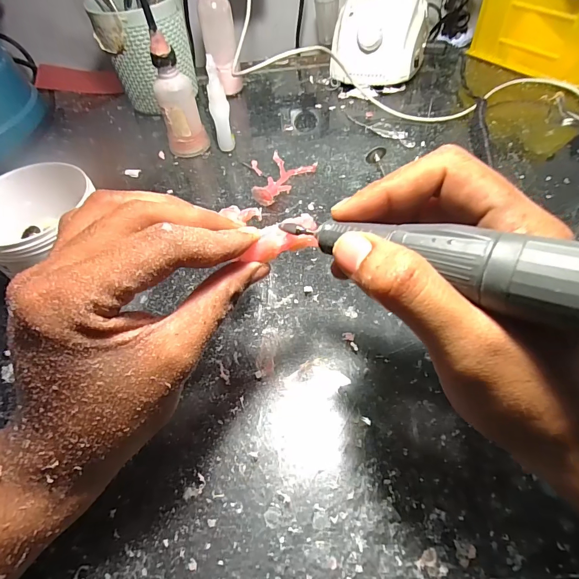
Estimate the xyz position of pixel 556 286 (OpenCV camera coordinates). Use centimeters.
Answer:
(7.6, -0.1, 10.6)

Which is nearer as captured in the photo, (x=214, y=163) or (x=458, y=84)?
(x=214, y=163)

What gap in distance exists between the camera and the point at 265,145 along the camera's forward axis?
0.40m

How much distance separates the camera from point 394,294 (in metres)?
0.12

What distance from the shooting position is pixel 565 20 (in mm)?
396

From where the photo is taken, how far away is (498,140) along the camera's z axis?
1.254ft

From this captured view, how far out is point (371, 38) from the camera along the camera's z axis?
1.384 ft

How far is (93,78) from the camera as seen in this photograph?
50.5 centimetres

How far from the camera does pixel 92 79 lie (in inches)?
19.84

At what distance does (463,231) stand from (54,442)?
0.17 metres

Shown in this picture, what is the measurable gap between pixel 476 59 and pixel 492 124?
151 mm

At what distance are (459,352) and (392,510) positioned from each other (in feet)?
0.40

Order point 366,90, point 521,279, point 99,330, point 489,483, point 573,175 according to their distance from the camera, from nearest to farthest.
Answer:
point 521,279
point 99,330
point 489,483
point 573,175
point 366,90

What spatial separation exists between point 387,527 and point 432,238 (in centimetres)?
15.4

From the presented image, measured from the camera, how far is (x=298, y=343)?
0.26 m

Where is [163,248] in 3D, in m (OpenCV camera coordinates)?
(-0.048, -0.016, 0.143)

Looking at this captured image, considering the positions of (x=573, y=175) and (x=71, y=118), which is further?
(x=71, y=118)

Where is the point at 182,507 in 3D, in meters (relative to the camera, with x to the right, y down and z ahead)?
(-0.059, 0.120, 0.204)

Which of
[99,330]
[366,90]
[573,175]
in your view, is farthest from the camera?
[366,90]

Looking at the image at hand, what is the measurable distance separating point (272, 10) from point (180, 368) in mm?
559

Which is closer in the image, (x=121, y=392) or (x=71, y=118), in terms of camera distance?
(x=121, y=392)

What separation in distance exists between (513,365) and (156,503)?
193 mm

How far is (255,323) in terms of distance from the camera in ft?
0.89
